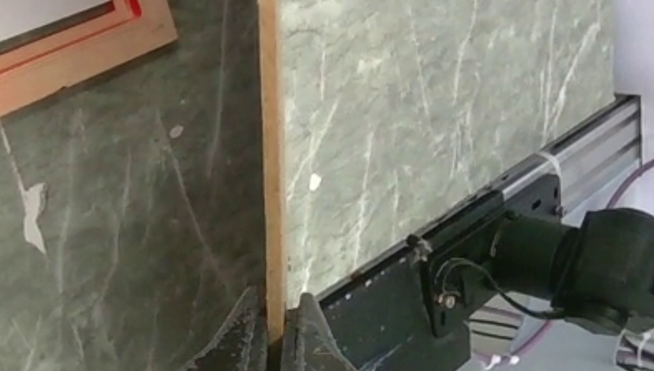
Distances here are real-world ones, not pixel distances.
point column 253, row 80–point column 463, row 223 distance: 23.5 cm.
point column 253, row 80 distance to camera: 40.2 cm.
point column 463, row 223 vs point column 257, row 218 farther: Point column 463, row 223.
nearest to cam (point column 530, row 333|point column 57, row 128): Point column 57, row 128.
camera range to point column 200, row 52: 37.4 cm.
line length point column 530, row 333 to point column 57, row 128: 49.7 cm.
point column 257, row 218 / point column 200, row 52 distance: 10.1 cm.
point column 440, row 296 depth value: 54.3 cm.
